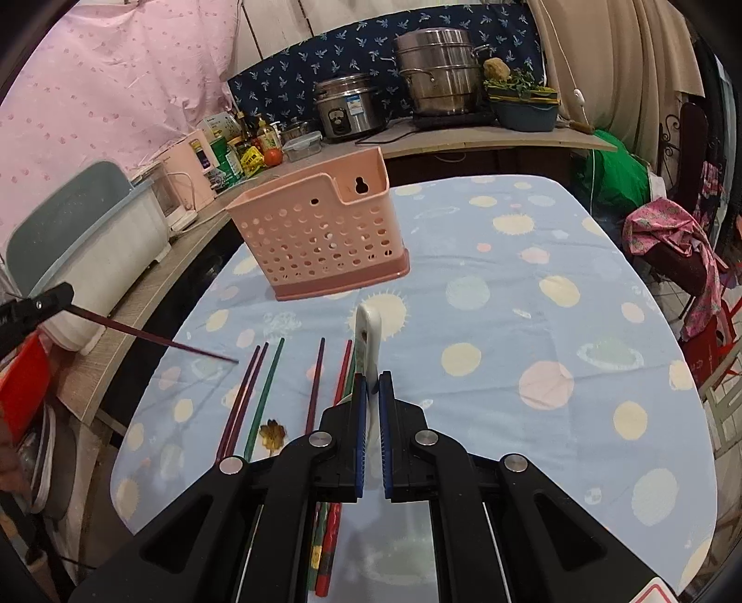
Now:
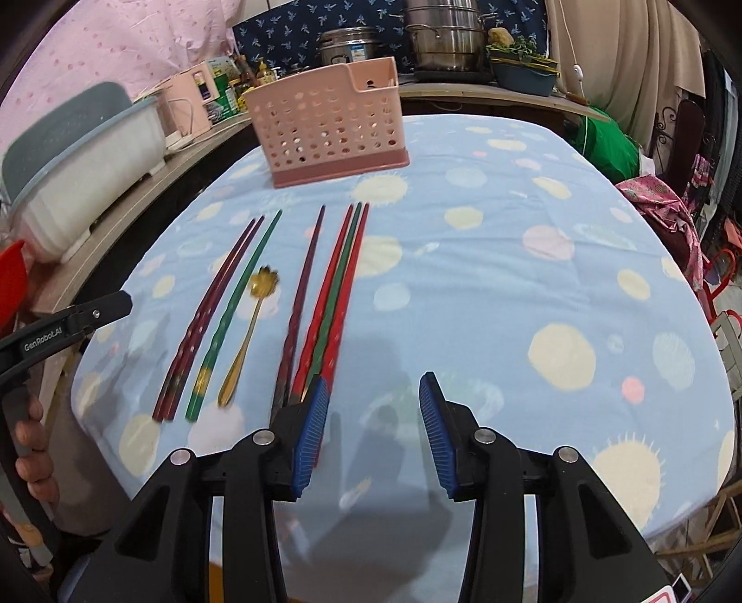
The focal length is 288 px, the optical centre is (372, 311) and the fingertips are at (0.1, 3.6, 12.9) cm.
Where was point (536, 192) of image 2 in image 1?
[541, 305]
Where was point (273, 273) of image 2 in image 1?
[280, 427]
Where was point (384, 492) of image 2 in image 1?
out of view
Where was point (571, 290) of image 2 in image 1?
[560, 445]
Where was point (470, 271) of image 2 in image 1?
[461, 434]
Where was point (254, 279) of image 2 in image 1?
[264, 431]
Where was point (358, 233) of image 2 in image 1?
[356, 379]
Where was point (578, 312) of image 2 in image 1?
[563, 470]
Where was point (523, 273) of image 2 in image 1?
[513, 433]
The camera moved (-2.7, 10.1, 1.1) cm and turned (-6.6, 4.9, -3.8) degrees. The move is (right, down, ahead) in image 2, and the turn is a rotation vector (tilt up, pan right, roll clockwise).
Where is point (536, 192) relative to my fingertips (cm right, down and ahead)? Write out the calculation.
In image 1: (541, 305)
Lens distortion: too large to triangulate
Estimated depth ≈ 25.1 cm
Right of the camera ≈ 17.4 cm
Down from the camera ≈ -12.7 cm
From the fingertips = (right, down, depth) - fingertips = (17.4, -12.7, 25.1) - (0.1, 3.6, 12.9) = (17.3, -16.3, 12.2) cm
Between the fingers? no
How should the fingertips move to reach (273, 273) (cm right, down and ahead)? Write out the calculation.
In image 1: (280, 427)
Lens distortion: too large to triangulate
Estimated depth ≈ 22.1 cm
Right of the camera ≈ -8.0 cm
Down from the camera ≈ -3.1 cm
From the fingertips = (right, down, depth) - fingertips = (-8.0, -3.1, 22.1) - (0.1, 3.6, 12.9) = (-8.1, -6.7, 9.2) cm
Between the fingers? no
